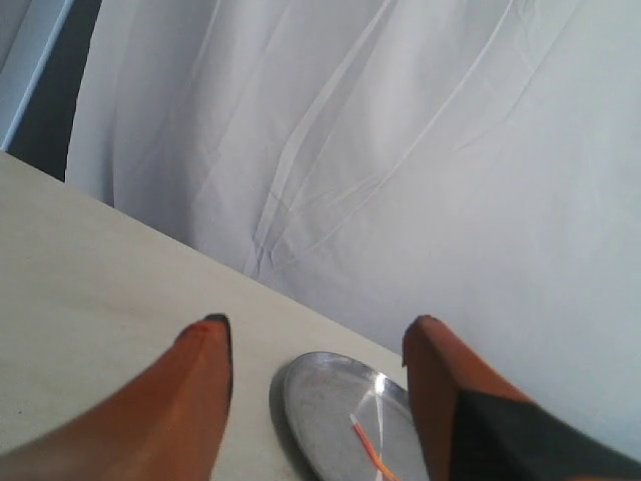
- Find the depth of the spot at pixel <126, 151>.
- 73.8 cm.
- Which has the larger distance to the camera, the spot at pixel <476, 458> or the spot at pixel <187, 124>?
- The spot at pixel <187, 124>.
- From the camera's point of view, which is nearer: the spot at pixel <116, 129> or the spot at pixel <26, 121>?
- The spot at pixel <116, 129>.
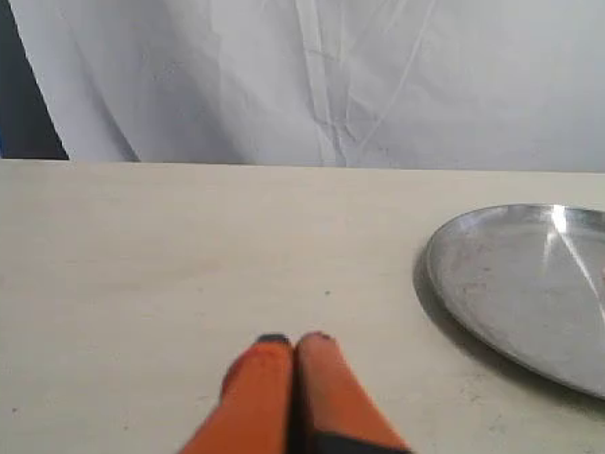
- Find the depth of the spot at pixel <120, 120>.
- 76.3 cm.
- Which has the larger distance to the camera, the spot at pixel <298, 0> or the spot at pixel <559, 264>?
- The spot at pixel <298, 0>.
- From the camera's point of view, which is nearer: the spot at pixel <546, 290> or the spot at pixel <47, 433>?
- The spot at pixel <47, 433>.
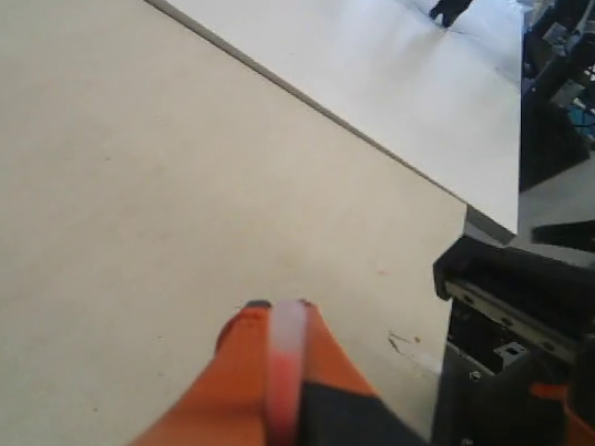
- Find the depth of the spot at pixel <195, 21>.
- 74.7 cm.
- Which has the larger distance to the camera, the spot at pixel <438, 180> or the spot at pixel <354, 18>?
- The spot at pixel <354, 18>.
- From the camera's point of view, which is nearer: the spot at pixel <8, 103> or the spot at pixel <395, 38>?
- The spot at pixel <8, 103>.
